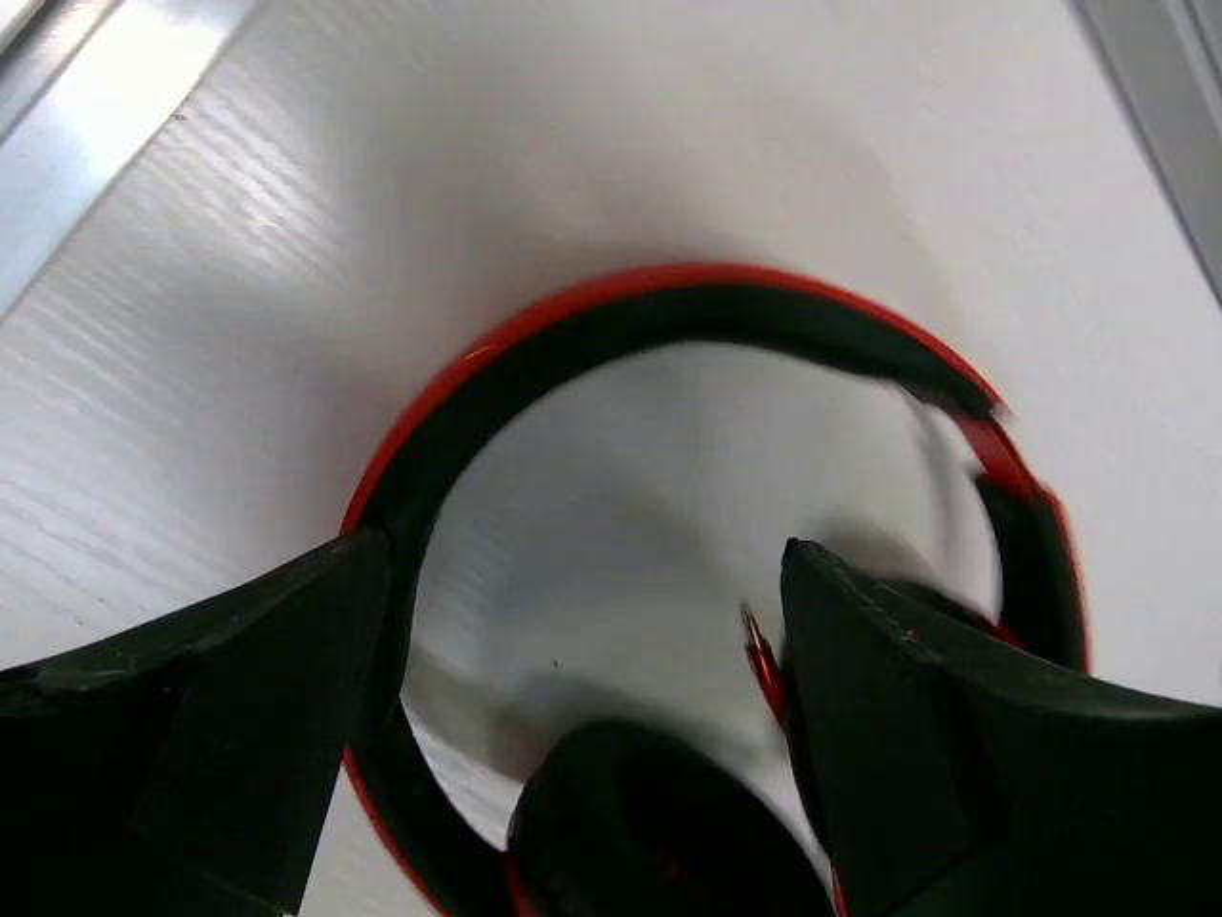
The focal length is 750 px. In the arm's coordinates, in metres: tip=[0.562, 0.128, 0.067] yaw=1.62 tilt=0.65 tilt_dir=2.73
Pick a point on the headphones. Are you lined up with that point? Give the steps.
Headphones: pixel (684, 830)
Where the gripper would land if lowered vertically: (533, 480)
Offset right in the image ≈ 0.028 m
Offset up in the image ≈ -0.082 m
Image right, in the arm's axes = (cos(yaw), sin(yaw)) = (cos(1.62), sin(1.62)) = (-0.049, 0.999)
Image up, in the arm's axes = (-sin(yaw), cos(yaw)) = (-0.999, -0.049)
Move = offset right × image right + offset up × image up = 0.028 × (-0.049, 0.999) + (-0.082) × (-0.999, -0.049) = (0.081, 0.032) m
Target = tip + move = (0.562, 0.128) + (0.081, 0.032) = (0.643, 0.160) m
Distance to move = √(0.081² + 0.032²) = 0.087 m
Lined up (within 0.02 m)? 0.087 ≥ 0.02, so no
